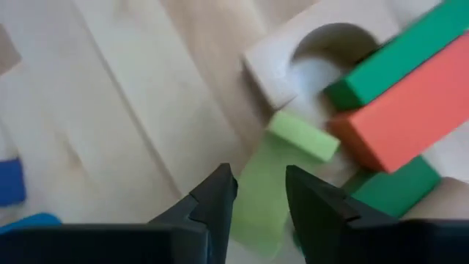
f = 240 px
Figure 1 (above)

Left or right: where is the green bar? right
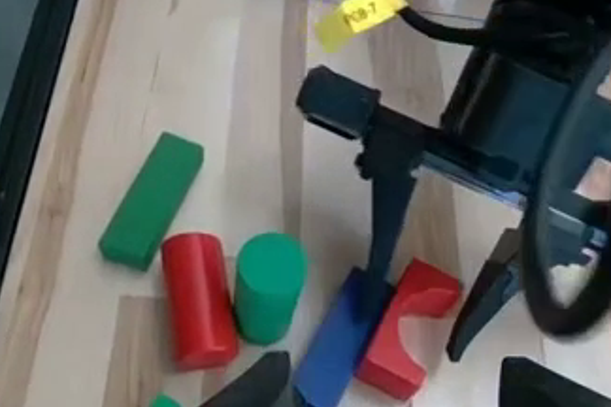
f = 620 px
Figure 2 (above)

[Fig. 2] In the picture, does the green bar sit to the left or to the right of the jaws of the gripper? left
